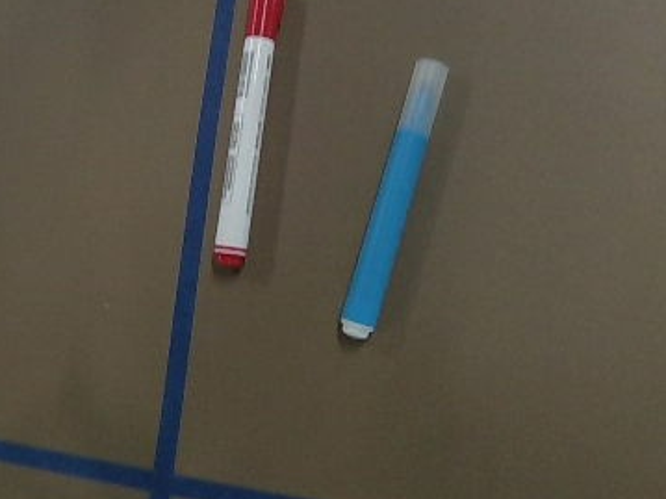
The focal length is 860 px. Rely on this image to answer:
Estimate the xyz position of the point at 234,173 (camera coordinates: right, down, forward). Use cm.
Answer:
(-4.6, -3.6, 39.8)

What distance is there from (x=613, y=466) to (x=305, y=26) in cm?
23.7

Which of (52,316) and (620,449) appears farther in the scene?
(52,316)

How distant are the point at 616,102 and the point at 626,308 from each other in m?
0.089

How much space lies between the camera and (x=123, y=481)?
409 mm

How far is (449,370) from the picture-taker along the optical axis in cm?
38.7

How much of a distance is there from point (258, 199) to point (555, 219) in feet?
0.440

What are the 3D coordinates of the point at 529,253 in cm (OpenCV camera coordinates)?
(8.5, 0.1, 38.5)

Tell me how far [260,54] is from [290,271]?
0.340 feet

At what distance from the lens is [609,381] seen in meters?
0.377

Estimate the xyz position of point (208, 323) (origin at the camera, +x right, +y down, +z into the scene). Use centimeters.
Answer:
(-5.9, 3.5, 40.6)

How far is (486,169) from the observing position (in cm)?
39.0

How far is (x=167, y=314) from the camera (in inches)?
16.13

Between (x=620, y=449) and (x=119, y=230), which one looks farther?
(x=119, y=230)

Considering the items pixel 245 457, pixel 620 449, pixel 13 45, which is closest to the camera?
pixel 620 449

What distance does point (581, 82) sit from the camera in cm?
38.5

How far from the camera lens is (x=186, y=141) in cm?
41.4

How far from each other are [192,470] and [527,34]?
0.829 feet

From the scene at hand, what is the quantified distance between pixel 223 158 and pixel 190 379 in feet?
0.348

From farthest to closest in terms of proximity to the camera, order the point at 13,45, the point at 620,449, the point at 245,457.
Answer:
the point at 13,45
the point at 245,457
the point at 620,449

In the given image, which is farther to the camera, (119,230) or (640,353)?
(119,230)

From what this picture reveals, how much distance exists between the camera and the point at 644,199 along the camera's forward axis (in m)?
0.378

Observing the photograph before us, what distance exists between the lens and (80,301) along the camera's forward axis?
417mm
